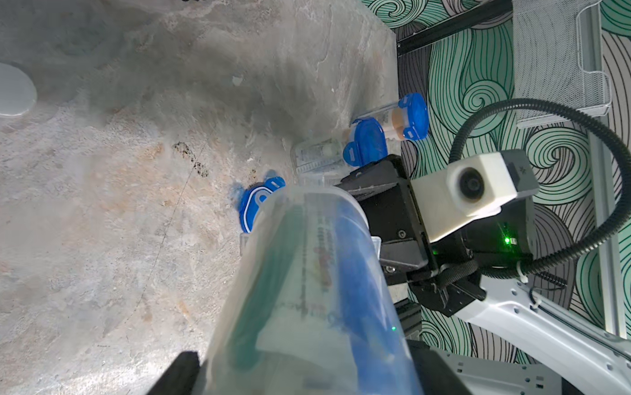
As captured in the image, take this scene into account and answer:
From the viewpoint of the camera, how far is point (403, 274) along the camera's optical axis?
0.806 feet

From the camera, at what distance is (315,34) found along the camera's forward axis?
1.976ft

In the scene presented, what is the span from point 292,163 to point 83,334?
0.352m

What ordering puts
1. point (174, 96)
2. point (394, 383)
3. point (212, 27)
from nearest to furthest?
point (394, 383), point (174, 96), point (212, 27)

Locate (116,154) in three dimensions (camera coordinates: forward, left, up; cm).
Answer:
(32.9, 22.3, 4.5)

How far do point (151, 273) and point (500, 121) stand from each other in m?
0.826

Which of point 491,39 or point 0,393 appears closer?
point 0,393

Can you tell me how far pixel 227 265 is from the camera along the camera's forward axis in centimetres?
42.5

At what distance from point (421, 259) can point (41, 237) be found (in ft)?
1.125

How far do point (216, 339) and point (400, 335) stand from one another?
2.26 inches

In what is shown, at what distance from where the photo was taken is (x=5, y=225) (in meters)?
0.260

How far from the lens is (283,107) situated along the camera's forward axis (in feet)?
1.717

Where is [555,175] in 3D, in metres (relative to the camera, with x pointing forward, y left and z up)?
(0.715, -0.544, 0.048)

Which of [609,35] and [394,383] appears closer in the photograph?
[394,383]

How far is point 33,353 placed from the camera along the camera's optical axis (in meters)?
0.270

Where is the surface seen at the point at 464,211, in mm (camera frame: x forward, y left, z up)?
(220, -104, -9)

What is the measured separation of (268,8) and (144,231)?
1.294ft

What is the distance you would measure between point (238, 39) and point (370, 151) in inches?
10.21

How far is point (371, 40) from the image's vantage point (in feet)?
2.531

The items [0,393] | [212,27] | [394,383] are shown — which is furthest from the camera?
[212,27]

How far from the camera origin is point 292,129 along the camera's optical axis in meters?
0.534

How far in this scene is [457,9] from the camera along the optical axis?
2.639ft

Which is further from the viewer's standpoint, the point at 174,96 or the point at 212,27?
the point at 212,27
